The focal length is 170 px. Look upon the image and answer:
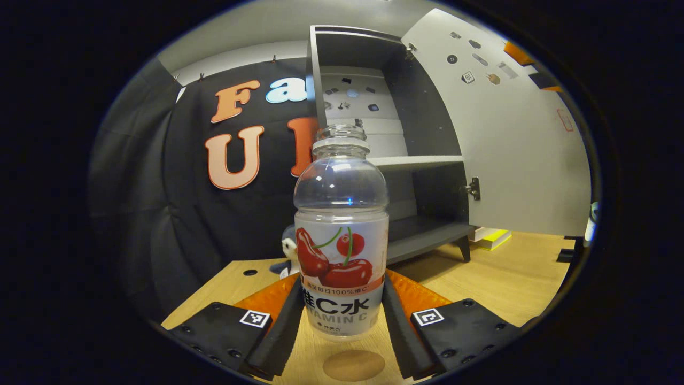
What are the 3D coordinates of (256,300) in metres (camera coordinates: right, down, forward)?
(-0.056, 0.080, 0.084)

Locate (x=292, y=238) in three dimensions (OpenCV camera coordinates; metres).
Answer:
(-0.097, 0.099, 0.324)

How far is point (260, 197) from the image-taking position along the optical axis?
0.678 m

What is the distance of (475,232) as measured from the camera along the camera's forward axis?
0.382m

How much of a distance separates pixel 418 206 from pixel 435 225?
18.5 cm

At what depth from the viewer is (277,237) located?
26.99 inches

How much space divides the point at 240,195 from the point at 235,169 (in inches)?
5.60

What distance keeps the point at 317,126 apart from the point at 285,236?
254 mm

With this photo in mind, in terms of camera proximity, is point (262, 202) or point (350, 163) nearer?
point (350, 163)

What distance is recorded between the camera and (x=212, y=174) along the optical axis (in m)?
0.644

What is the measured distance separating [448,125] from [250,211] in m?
0.821

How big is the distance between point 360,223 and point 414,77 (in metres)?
0.683

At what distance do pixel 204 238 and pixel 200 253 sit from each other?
0.091 metres

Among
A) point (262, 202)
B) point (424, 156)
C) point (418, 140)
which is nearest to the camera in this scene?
point (424, 156)

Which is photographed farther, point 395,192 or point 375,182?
point 395,192

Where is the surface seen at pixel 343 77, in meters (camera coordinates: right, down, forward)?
(0.016, -0.612, 0.609)

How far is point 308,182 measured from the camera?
0.100 m

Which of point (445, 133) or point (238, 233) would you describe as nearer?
point (445, 133)

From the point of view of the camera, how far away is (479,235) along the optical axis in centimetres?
38.3

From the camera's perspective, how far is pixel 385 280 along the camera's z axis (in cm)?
11.6

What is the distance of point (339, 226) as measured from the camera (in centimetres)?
8.7

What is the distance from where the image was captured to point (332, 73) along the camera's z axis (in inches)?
23.66

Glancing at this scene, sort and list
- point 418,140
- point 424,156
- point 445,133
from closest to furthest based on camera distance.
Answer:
point 424,156
point 445,133
point 418,140
